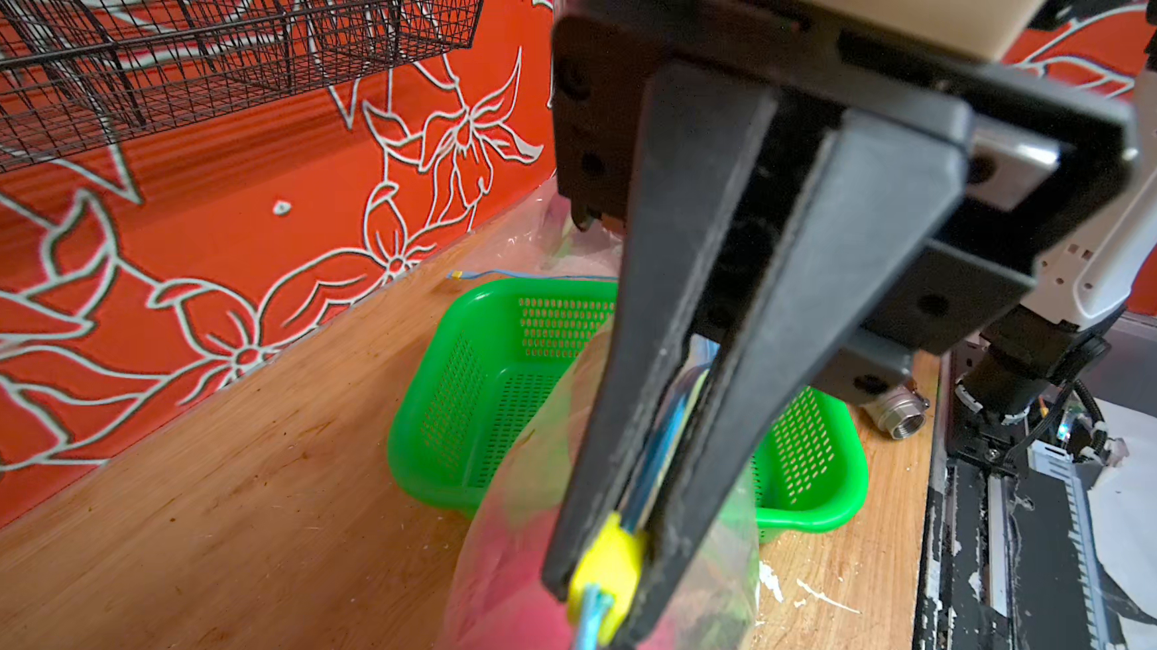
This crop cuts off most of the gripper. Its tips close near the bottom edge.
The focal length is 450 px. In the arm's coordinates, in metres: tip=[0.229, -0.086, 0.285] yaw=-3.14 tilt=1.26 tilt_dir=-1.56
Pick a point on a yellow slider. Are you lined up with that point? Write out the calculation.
Yellow slider: pixel (607, 571)
Going straight down, the gripper lands at: (597, 636)
Offset right in the picture ≈ 0.002 m
Offset up in the picture ≈ -0.005 m (measured in the arm's xy plane; from this camera angle, the point appears above the landing spot)
Picture right, in the arm's axes = (cos(yaw), sin(yaw)) = (cos(-3.14), sin(-3.14)) = (-1.000, -0.002)
Picture up, in the arm's axes = (-sin(yaw), cos(yaw)) = (0.002, -1.000)
Move = offset right * picture right + offset up * picture up = 0.002 * (-1.000, -0.002) + (-0.005) * (0.002, -1.000) = (-0.002, 0.005) m
New position = tip + move = (0.229, -0.086) + (-0.002, 0.005) = (0.227, -0.081) m
Distance to move = sqrt((-0.002)^2 + 0.005^2) = 0.005 m
Lined up (within 0.02 m)? 0.005 < 0.02, so yes
